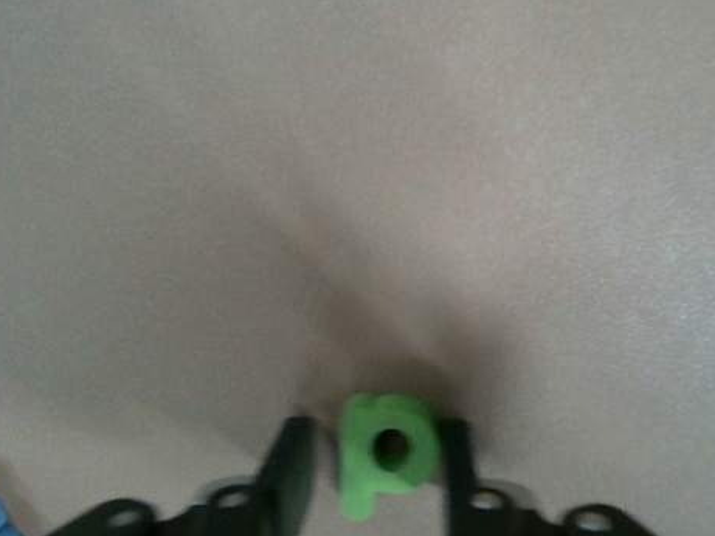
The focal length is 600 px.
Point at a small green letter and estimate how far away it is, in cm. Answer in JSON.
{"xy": [390, 446], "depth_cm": 15.0}
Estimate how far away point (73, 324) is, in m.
0.151
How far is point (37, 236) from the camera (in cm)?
14.6
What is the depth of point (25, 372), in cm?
15.5
